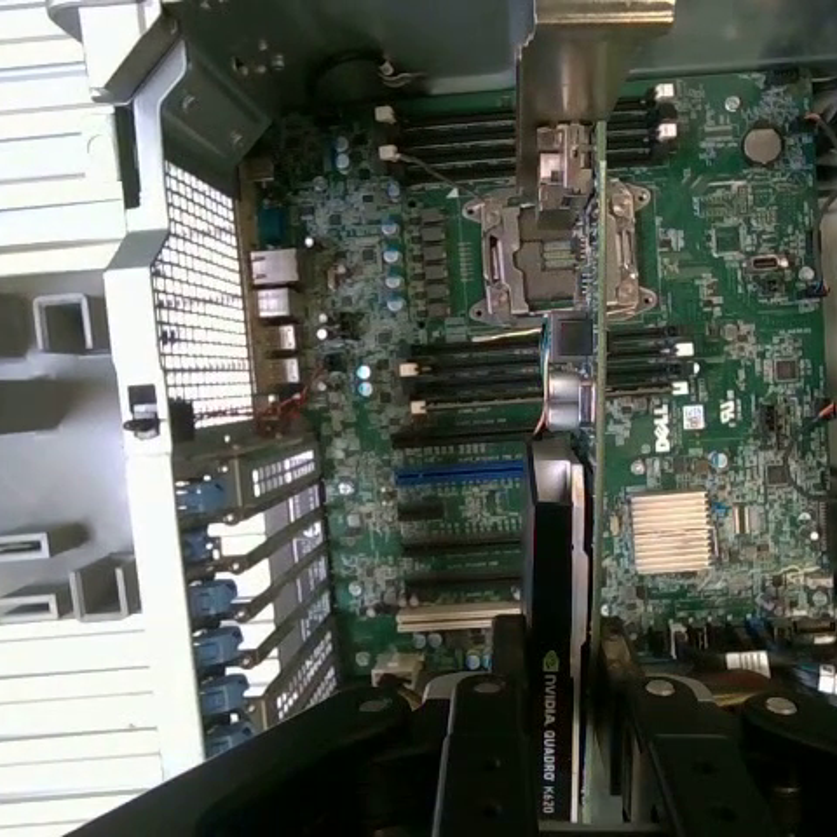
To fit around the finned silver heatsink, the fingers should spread 0.042 metres.
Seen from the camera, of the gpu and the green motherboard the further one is the green motherboard.
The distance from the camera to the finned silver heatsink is 0.384 metres.
